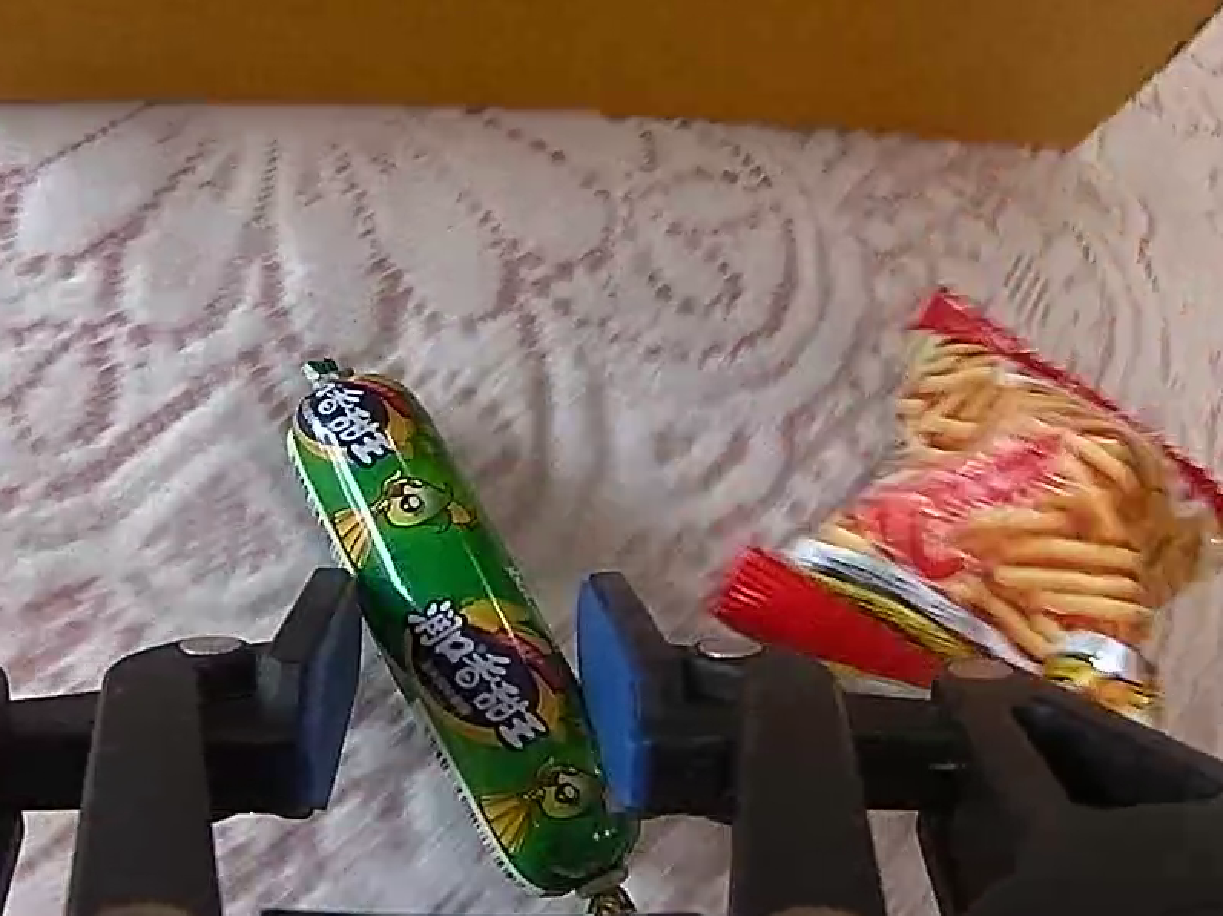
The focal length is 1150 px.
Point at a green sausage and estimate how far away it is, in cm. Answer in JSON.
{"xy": [448, 626], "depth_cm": 14.6}
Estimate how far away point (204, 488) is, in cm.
17.7
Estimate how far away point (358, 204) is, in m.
0.210
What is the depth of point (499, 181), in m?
0.219
